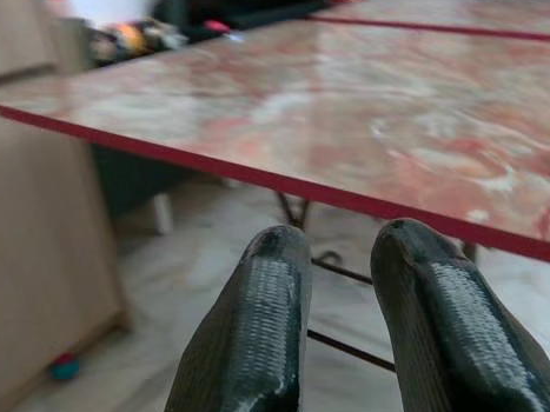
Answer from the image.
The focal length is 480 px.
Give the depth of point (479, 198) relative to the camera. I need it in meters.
0.385 meters
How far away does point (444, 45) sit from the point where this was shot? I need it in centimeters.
95.8 centimeters
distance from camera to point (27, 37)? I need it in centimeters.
88.2 centimeters
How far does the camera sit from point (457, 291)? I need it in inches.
2.6 inches
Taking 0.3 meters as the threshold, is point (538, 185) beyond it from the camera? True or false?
True
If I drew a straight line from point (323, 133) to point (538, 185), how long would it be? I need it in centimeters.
22.2 centimeters
